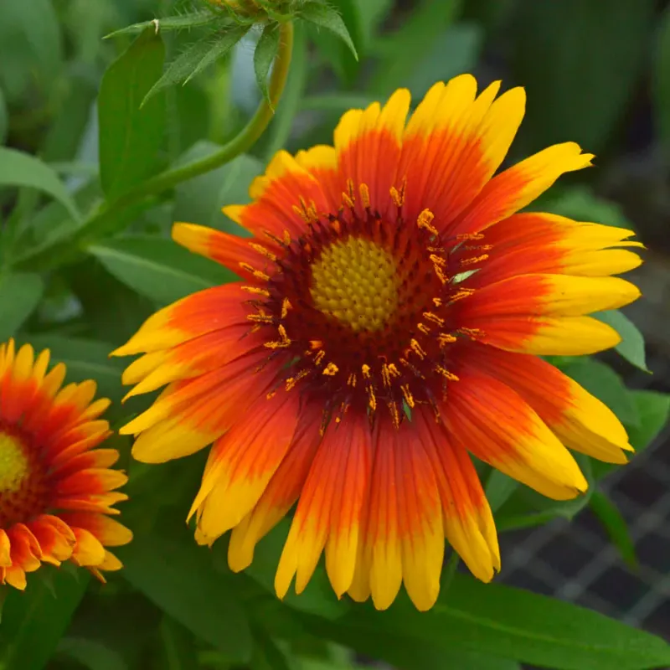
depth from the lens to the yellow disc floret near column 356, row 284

Close to 8.3 inches.

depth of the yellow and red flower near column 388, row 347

Close to 8.3 inches.

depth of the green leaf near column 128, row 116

Close to 9.0 inches.

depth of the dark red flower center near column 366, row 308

Close to 8.3 inches.

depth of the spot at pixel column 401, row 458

Close to 8.0 inches.

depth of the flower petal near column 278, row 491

Close to 8.1 inches.

